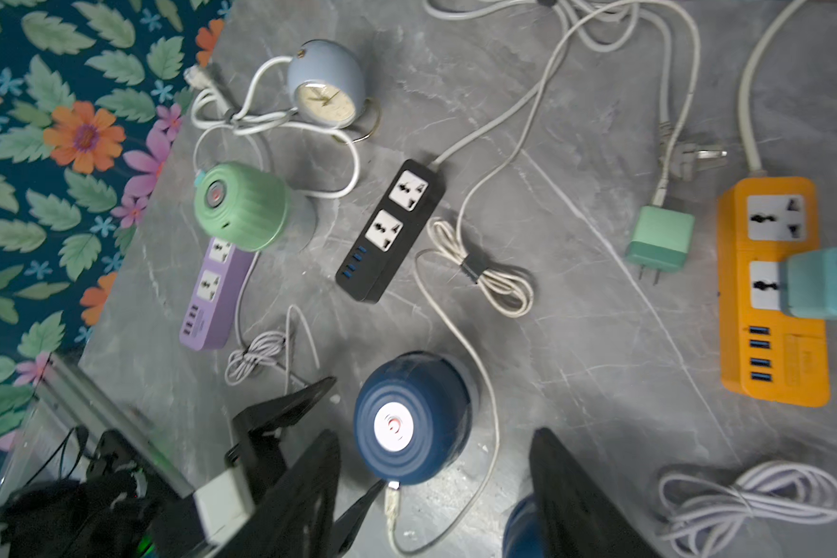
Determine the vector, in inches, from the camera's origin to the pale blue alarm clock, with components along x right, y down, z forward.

(-4.3, -7.2, 14.0)

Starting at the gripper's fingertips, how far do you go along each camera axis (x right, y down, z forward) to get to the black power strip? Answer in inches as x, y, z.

(-1.0, -4.2, 10.2)

